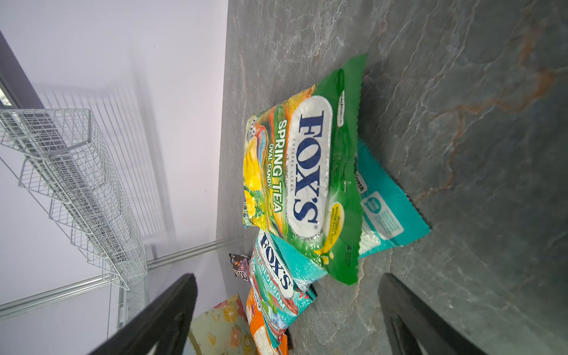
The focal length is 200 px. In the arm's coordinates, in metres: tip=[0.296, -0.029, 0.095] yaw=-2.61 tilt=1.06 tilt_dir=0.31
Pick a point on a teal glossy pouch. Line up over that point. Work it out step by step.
Teal glossy pouch: at (387, 215)
Spot straight below the gripper: (353, 255)
Gap right in the picture ≈ -0.005 m, after correcting for the viewing angle (in raw pixels, the point is right of the landing spot)
Gap up in the picture ≈ 0.013 m
Picture right, in the arm's axes = (cos(yaw), sin(yaw)) = (cos(-2.61), sin(-2.61)) = (-0.862, -0.507)
Picture up, in the arm's axes = (-sin(yaw), cos(yaw)) = (0.507, -0.862)
Move = gap right × picture right + gap up × picture up = -0.005 × (-0.862, -0.507) + 0.013 × (0.507, -0.862) = (0.011, -0.009) m
Goal = tip + move = (0.296, -0.029) + (0.011, -0.009) = (0.307, -0.038) m
Distance to move = √(0.011² + (-0.009)²) = 0.014 m
Lined up before the move (within 0.02 m)? 0.014 < 0.02, so yes
